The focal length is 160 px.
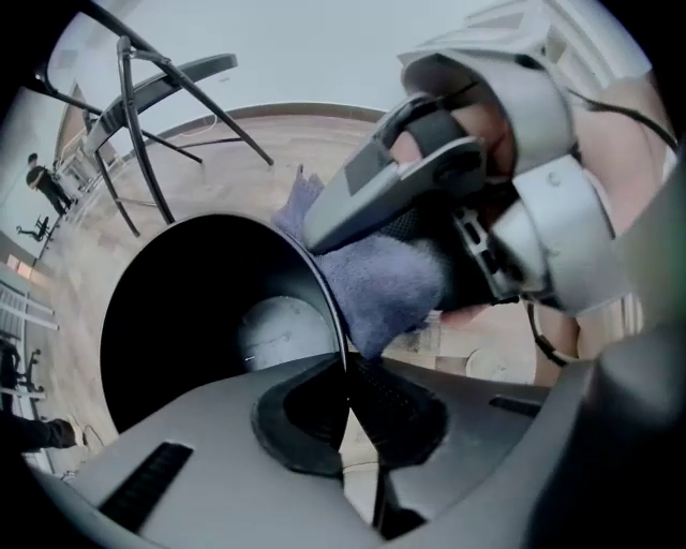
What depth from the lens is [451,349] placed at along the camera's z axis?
1.048 feet

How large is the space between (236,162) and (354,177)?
777 mm

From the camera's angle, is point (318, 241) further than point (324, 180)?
No

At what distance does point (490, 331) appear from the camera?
34.0cm

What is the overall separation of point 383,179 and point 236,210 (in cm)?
52.2

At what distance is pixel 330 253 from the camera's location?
4.59 inches

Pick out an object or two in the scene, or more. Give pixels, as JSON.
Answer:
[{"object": "black round bin", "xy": [150, 322]}]

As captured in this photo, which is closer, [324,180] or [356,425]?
[356,425]

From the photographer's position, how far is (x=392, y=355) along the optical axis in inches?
12.08

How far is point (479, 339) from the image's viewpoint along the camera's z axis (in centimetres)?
33.1

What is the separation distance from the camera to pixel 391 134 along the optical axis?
0.07 meters

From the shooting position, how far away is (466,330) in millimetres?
338

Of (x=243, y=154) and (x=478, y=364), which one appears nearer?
(x=478, y=364)

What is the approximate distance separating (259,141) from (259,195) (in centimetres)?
47.1

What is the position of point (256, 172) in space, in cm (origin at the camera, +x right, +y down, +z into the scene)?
(-33.0, -38.9, 50.8)

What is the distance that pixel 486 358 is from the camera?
1.018ft

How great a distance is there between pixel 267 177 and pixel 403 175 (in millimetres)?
602

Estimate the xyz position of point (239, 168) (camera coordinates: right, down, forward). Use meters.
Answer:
(-0.420, -0.427, 0.515)
